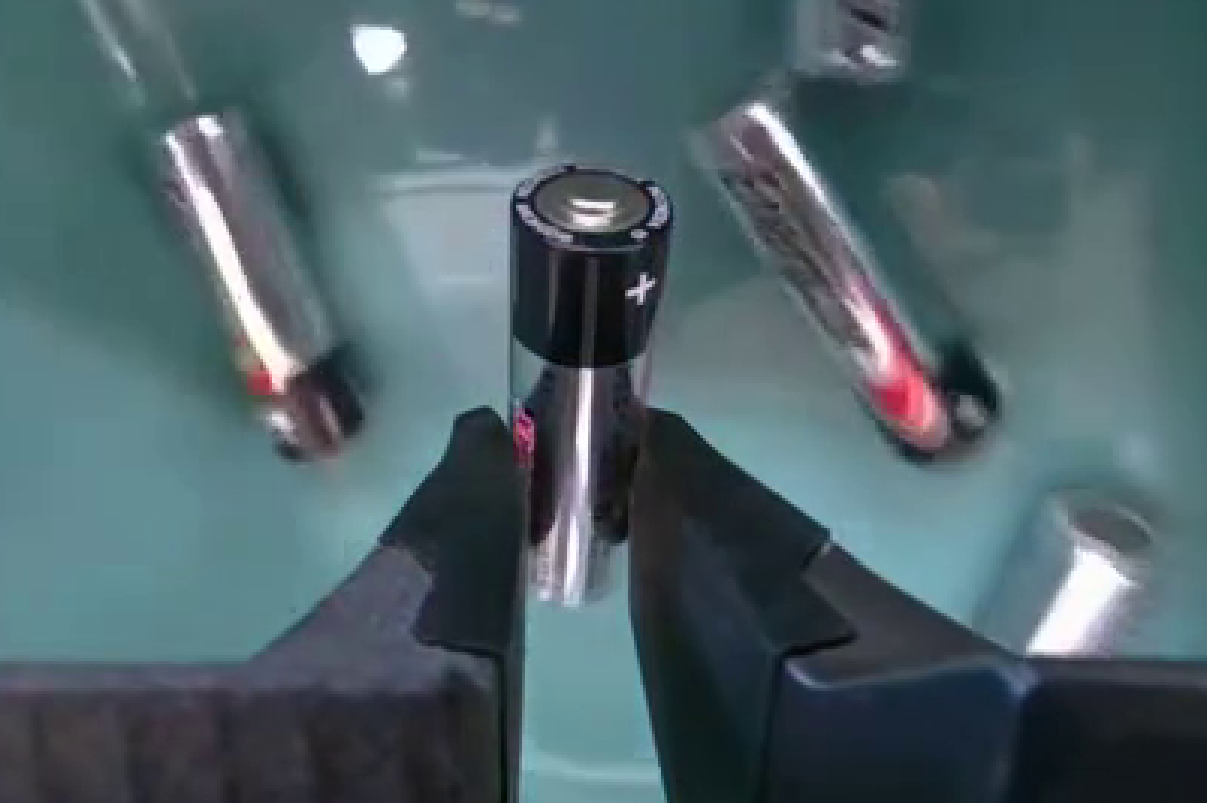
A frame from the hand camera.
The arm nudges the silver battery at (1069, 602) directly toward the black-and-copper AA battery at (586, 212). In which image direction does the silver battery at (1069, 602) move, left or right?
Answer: left
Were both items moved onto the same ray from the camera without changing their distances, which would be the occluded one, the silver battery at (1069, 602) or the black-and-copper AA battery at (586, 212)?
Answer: the silver battery
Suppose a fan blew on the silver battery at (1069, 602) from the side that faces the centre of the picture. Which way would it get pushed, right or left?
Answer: right
